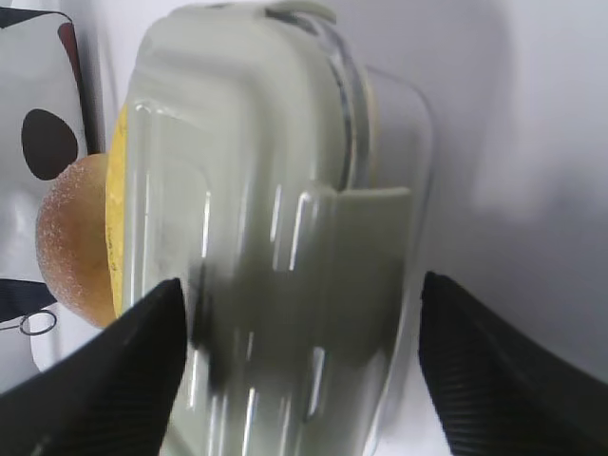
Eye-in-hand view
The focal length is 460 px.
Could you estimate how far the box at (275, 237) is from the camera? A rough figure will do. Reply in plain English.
About 90 millimetres from the camera.
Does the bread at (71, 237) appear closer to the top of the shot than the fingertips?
Yes.
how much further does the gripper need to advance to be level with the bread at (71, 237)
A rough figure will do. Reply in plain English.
Close to 154 millimetres.
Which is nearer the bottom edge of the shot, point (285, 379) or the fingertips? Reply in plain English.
Point (285, 379) is nearer the bottom of the shot than the fingertips.
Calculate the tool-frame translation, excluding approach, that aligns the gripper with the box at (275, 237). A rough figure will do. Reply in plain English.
That's 5 millimetres left and 31 millimetres up.
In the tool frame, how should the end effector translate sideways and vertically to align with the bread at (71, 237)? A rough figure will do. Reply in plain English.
Go 136 millimetres left and 58 millimetres down.
